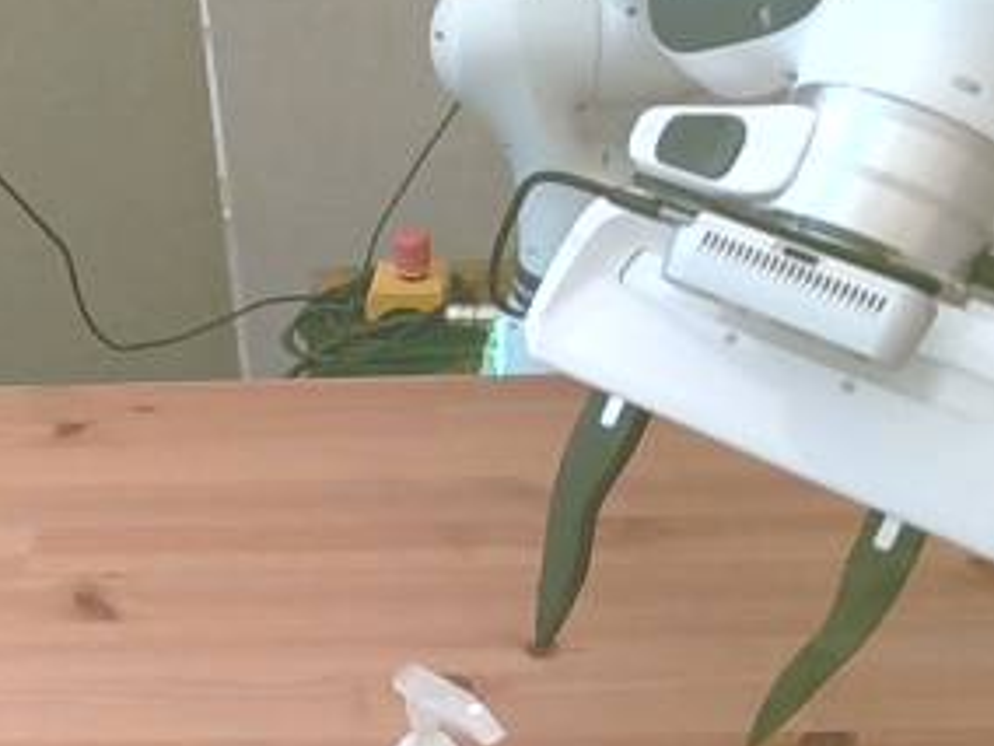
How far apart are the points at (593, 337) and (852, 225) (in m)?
0.10
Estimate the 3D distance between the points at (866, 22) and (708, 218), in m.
0.08
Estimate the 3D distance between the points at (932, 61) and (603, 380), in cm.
15.2
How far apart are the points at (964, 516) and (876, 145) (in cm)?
12.5
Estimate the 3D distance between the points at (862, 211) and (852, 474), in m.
0.09
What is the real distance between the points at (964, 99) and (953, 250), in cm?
4.8
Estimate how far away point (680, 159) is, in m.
0.49
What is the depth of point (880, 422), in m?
0.47
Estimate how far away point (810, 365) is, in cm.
47.7
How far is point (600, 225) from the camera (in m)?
0.51
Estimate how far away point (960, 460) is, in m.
0.45
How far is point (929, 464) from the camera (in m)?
0.46
